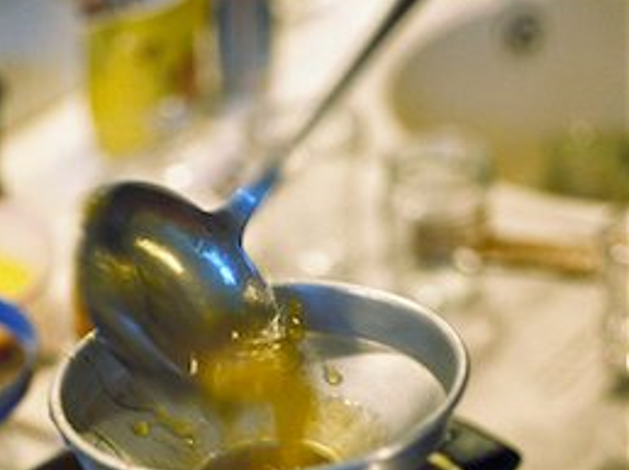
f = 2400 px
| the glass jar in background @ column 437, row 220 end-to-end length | 10.1 cm |
